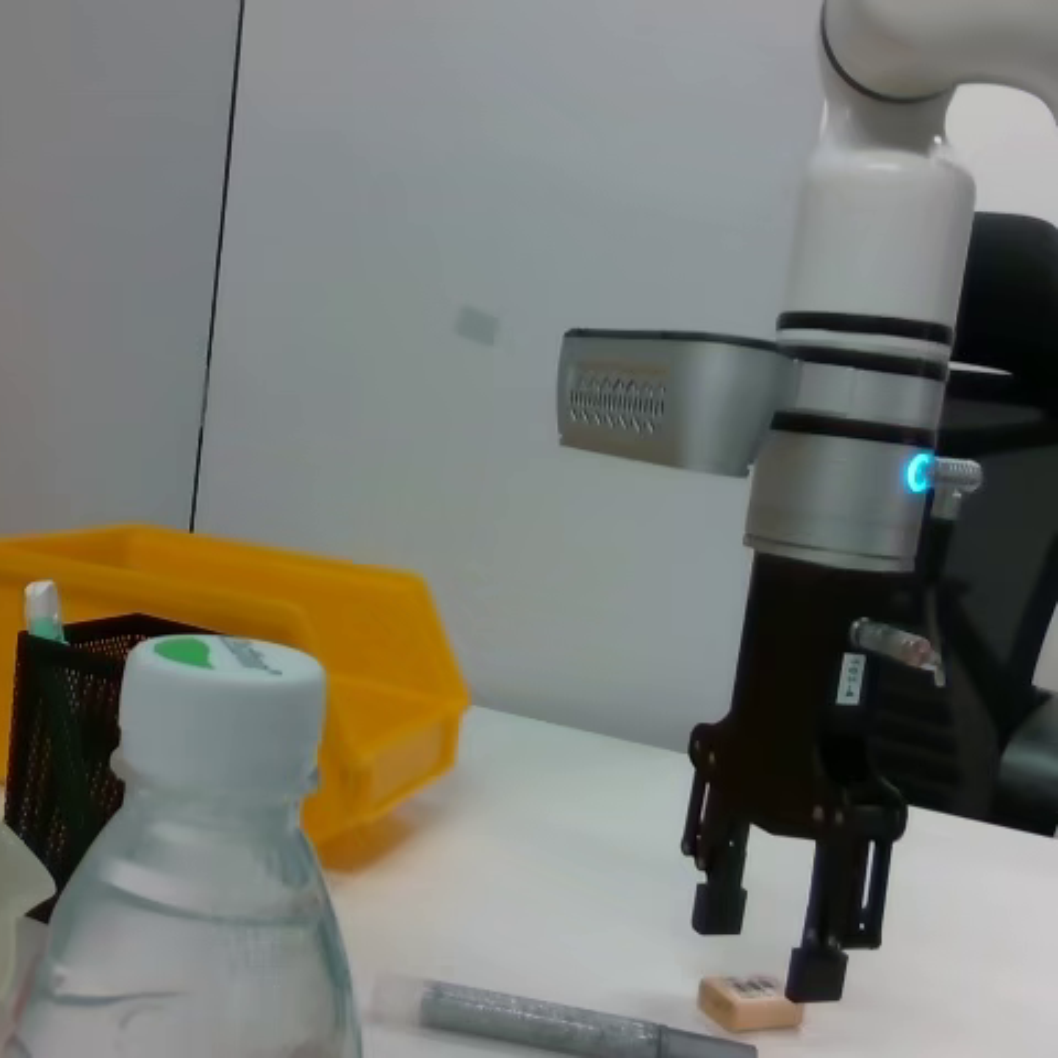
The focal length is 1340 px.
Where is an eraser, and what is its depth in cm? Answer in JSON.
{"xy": [750, 1006], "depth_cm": 48.5}
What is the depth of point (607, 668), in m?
0.913
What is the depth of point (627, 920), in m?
0.578
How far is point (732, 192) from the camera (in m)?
0.855
